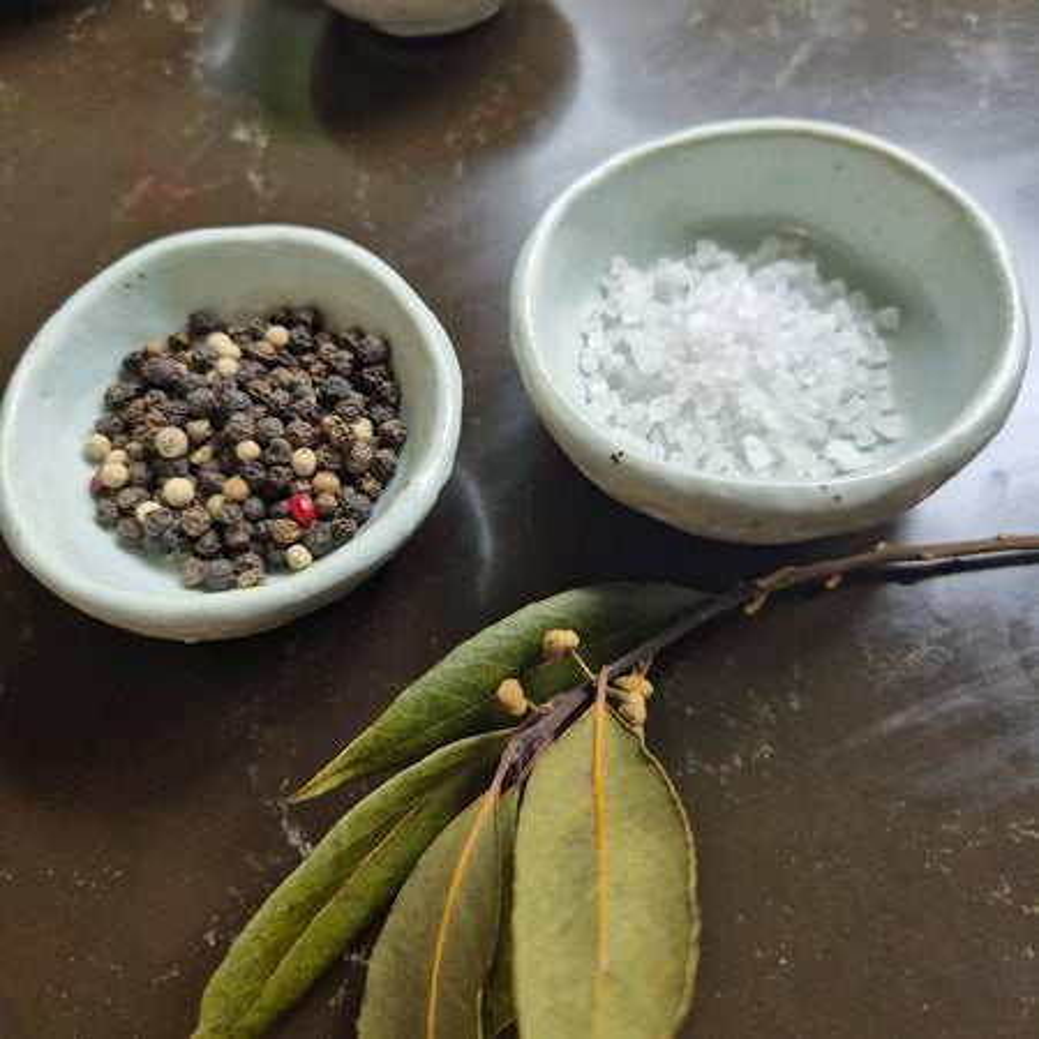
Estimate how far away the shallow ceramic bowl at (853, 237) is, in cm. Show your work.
Opposite edges: (509, 331), (1029, 331)
Physical size ≈ 9.3 cm
Apparent size = 1029 − 509 = 520 px
Focal length ≈ 850 px
Depth = focal length × physical size ÷ apparent size = 850 × 9.3 ÷ 520 = 15.2 cm
